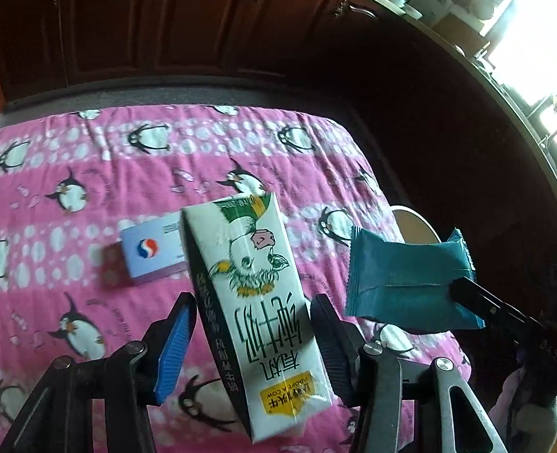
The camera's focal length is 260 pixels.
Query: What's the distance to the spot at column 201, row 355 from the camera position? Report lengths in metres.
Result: 0.182 m
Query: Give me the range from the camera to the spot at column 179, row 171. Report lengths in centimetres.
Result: 25.2 cm
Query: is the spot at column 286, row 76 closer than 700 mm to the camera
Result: nope
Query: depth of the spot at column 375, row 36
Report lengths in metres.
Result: 1.067 m
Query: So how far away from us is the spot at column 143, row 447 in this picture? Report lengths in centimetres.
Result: 3.5 cm
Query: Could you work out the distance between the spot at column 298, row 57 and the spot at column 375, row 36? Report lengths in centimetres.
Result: 48.2 cm
